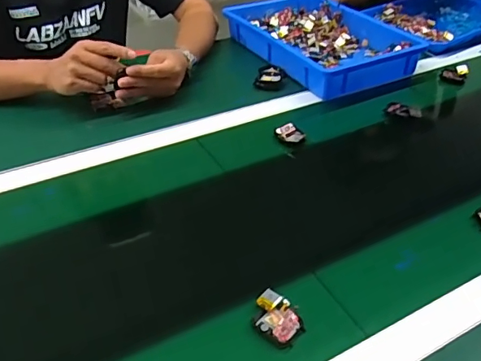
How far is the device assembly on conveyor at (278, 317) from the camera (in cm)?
47.3
